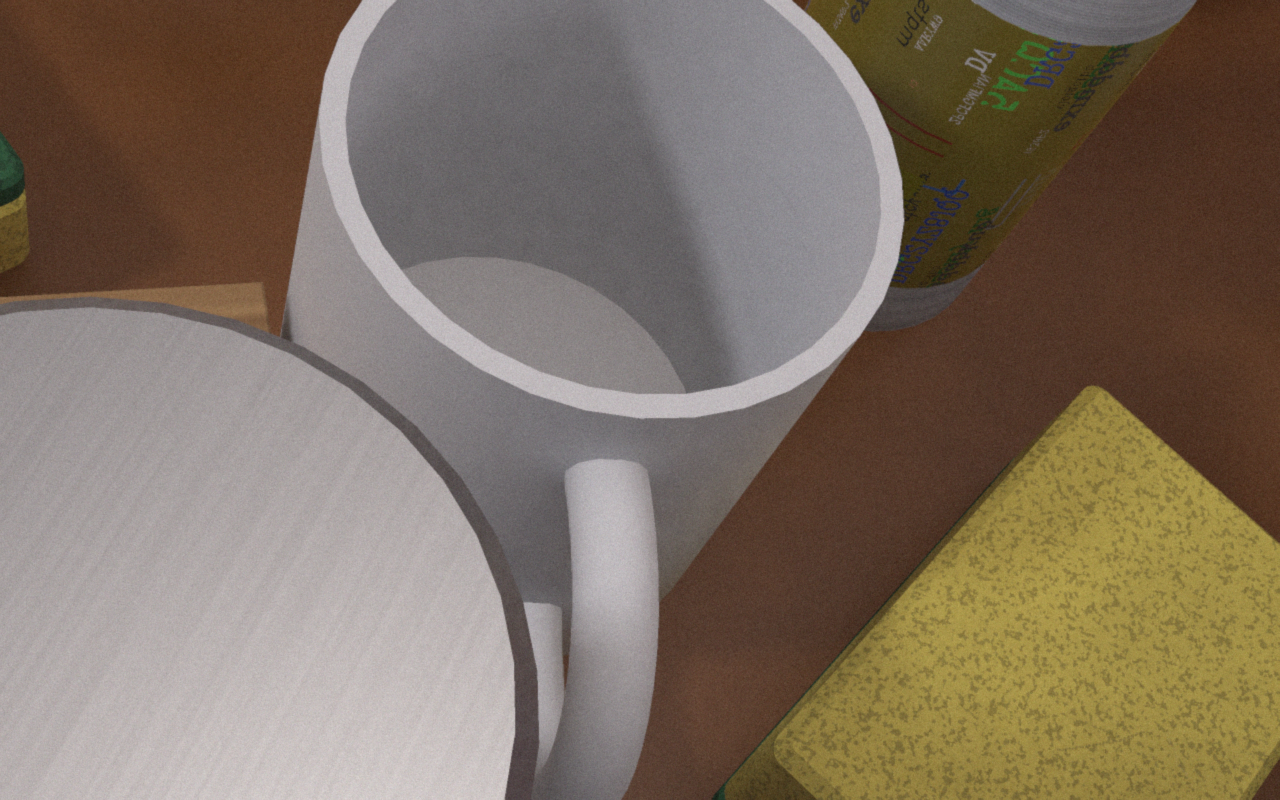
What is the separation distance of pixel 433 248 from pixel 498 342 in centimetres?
1.9

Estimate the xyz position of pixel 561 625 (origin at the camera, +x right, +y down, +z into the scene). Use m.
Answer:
(-0.011, 0.032, 0.250)

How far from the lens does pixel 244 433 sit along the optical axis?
0.391 ft

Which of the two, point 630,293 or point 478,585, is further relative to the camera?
point 630,293

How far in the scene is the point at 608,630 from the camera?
0.197 metres

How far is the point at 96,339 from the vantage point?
0.392 ft

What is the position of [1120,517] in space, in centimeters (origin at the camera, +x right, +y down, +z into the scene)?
(7.3, 1.8, 27.0)

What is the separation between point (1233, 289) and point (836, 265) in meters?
0.138

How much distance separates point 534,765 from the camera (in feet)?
0.380

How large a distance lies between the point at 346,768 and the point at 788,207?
0.151m

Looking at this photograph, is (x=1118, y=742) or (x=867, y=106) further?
(x=1118, y=742)

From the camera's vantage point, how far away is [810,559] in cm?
29.0

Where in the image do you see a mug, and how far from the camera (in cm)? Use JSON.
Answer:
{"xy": [595, 268], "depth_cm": 29.3}

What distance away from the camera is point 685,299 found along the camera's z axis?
0.927 ft

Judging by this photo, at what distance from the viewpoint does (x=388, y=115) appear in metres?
0.242

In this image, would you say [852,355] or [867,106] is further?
[852,355]

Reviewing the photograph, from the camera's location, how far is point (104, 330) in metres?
0.120

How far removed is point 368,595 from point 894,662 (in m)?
0.144
